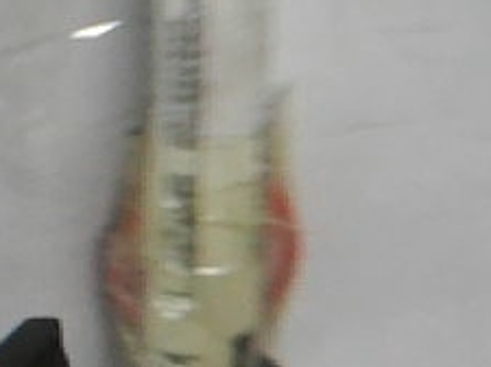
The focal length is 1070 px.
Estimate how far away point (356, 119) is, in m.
0.18
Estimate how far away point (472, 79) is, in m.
0.18
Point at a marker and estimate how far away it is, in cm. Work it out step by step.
Location: (206, 169)
Edge pixels: (142, 185), (267, 189)
Size in pixels = √((267 - 142)² + (189 - 185)²) = 125 px
True size ≈ 1.8 cm
Distance = focal length · true size / size in pixels = 1070 · 1.8 / 125 = 15.4 cm
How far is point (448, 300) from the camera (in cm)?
19.5
